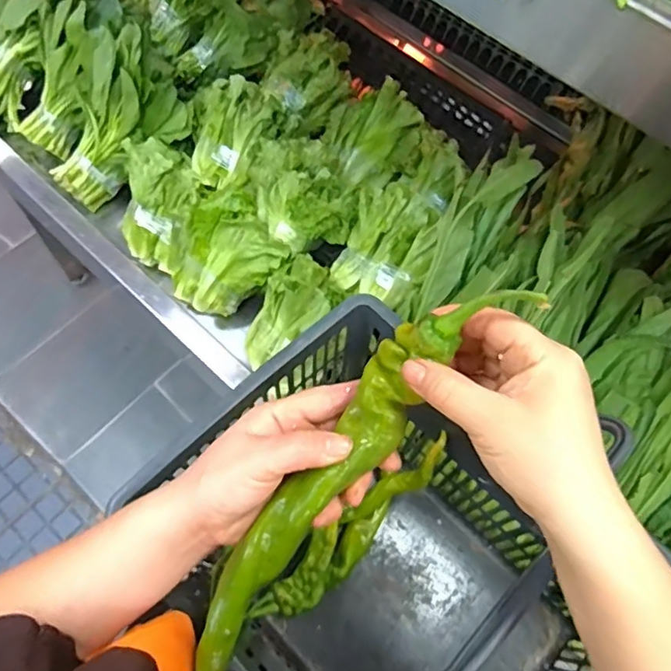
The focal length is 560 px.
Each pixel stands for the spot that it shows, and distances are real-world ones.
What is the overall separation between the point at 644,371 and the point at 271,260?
1.549 ft

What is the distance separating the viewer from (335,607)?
64.2 centimetres

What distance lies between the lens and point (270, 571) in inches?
12.46

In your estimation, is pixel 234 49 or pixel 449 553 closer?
pixel 449 553

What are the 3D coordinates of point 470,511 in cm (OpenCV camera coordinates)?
(16.5, 21.8, 68.2)

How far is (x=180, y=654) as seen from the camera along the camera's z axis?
314mm

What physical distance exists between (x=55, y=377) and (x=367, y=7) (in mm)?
1180

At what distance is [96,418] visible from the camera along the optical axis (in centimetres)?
146.0

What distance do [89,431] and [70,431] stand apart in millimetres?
46

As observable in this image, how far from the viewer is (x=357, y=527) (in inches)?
25.76

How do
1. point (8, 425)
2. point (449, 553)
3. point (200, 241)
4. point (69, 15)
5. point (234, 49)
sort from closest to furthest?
point (449, 553) → point (200, 241) → point (69, 15) → point (234, 49) → point (8, 425)

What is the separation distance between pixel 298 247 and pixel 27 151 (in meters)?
0.576

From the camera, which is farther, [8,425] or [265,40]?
[8,425]

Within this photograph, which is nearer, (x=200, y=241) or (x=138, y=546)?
(x=138, y=546)

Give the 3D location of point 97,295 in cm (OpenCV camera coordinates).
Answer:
(-67.5, -11.2, 156.8)

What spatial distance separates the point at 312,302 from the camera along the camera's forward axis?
0.683 m

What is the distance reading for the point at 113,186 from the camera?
2.922 feet

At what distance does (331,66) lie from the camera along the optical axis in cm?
91.0

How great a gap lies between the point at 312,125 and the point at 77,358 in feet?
3.183

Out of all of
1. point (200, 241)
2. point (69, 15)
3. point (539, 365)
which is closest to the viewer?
point (539, 365)

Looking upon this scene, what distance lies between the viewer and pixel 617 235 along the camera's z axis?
806 mm

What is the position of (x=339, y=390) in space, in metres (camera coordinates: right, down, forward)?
(0.002, 0.034, 0.337)

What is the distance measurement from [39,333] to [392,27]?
3.898 feet
